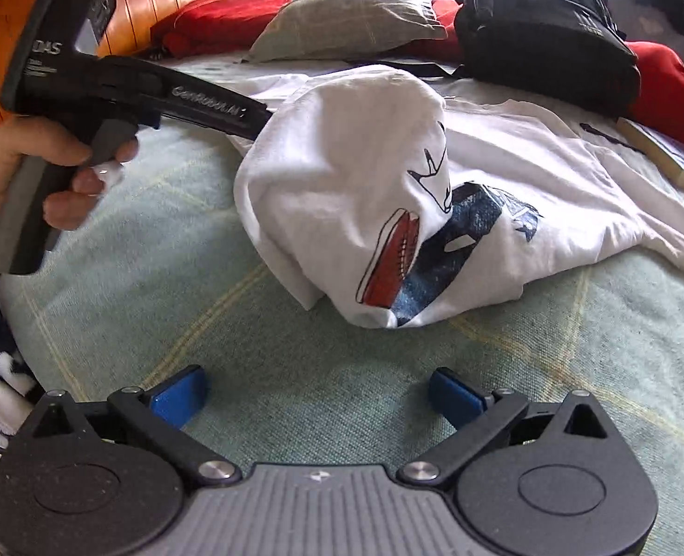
Prompt: Need depth of the green bedspread @ (145, 295) from the camera.
a. 10.0 cm b. 17.1 cm
Response: b.

Prompt: How far does the camera sit from pixel (483, 70)?
a. 21.7 cm b. 48.6 cm c. 32.5 cm
Response: b.

Prompt: How far away does pixel (430, 334) sit from the point where this was shot?
a. 15.1 cm b. 8.2 cm
Response: a.

Prompt: Pixel (55, 83): more than 7 cm from the lens or not?
a. Yes b. No
Response: a.

Prompt: What distance separates the green bedspread @ (145, 295) from pixel (398, 278)?
a. 8.3 cm b. 22.7 cm c. 13.8 cm
Response: c.

Prompt: which is nearer, pixel (321, 349) or pixel (334, 11)
a. pixel (321, 349) b. pixel (334, 11)
Response: a.

